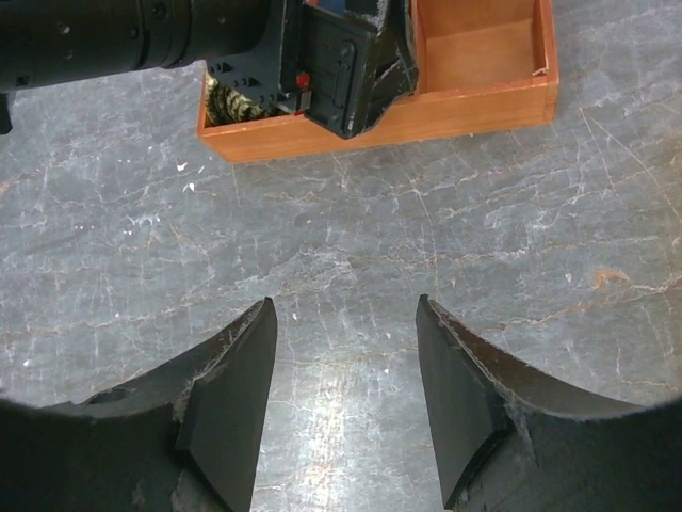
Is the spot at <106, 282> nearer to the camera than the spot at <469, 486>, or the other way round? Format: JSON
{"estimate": "spot at <469, 486>"}
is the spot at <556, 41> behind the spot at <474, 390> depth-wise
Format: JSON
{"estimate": true}
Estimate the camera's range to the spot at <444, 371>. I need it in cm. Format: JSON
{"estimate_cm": 11.0}
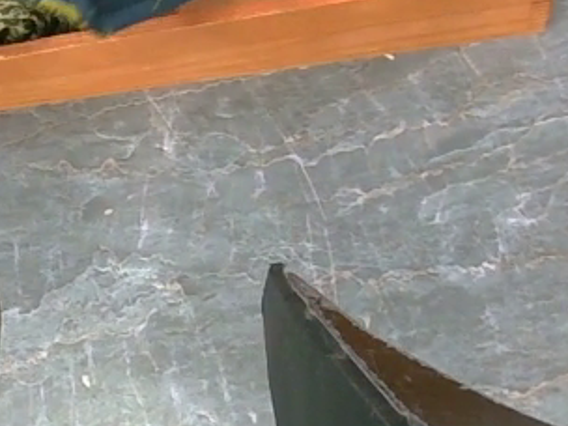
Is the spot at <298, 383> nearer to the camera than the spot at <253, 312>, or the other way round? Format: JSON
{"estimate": "spot at <298, 383>"}
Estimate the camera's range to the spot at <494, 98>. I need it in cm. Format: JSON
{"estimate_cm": 33.7}
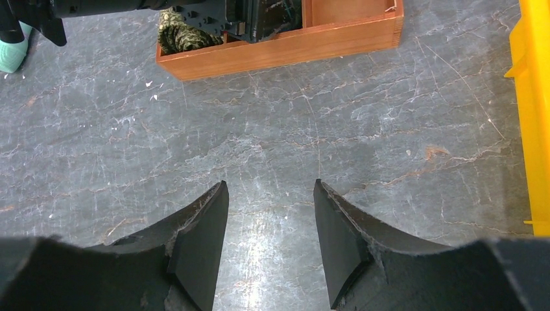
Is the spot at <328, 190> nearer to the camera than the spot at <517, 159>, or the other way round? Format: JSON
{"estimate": "spot at <328, 190>"}
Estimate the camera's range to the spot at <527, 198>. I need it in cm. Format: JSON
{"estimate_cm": 22.7}
